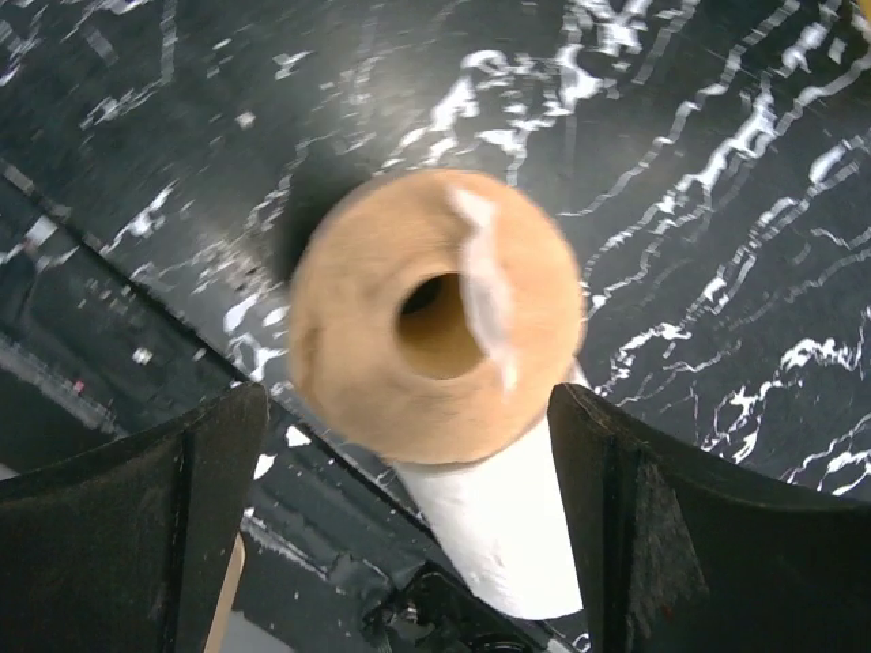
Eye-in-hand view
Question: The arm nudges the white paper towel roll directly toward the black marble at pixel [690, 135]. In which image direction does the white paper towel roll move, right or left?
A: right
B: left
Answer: A

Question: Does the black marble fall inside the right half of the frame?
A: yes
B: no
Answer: A

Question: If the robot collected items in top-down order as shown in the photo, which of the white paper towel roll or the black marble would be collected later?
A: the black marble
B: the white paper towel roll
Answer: B

